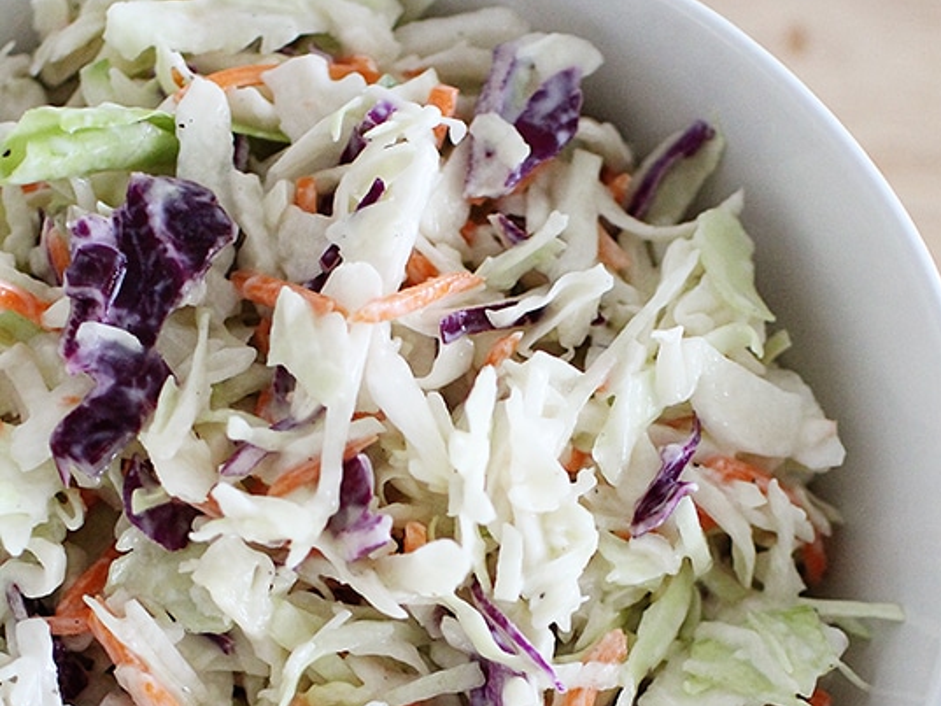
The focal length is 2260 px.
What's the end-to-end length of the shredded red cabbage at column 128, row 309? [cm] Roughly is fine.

4 cm

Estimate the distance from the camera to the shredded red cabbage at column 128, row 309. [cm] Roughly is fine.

30 cm

